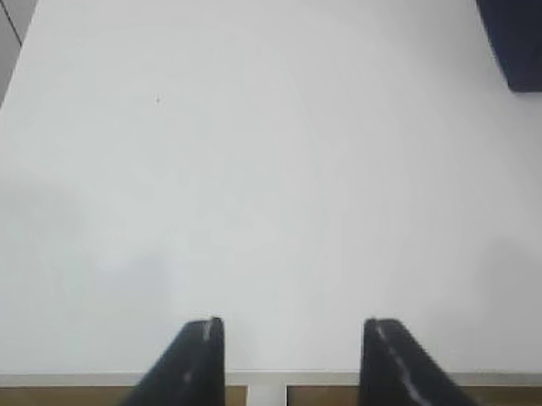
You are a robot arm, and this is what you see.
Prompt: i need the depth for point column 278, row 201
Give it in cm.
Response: 37.6 cm

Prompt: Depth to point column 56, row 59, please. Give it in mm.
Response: 451 mm

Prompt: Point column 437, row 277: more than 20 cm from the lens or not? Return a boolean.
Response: true

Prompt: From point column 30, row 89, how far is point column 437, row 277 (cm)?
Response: 26.9 cm

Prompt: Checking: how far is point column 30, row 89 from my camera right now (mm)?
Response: 435 mm

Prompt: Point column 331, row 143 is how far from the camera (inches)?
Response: 15.6 in

